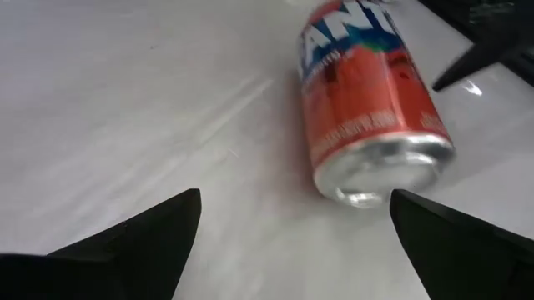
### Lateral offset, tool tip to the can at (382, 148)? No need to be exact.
right 39 millimeters

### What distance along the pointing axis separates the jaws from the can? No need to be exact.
about 14 millimeters

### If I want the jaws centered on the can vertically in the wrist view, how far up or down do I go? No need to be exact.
up 17 millimeters

